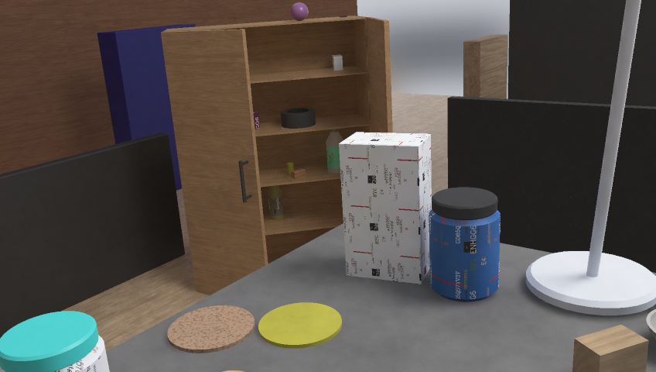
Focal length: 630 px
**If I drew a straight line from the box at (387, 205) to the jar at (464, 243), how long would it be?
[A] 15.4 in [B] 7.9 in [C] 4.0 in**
[C] 4.0 in

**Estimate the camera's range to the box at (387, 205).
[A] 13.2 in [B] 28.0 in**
[B] 28.0 in

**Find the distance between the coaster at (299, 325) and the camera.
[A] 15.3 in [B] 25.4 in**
[B] 25.4 in

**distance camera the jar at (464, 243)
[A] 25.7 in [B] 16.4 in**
[A] 25.7 in

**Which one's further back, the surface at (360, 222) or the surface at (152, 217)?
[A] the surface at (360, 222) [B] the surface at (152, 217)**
[B] the surface at (152, 217)

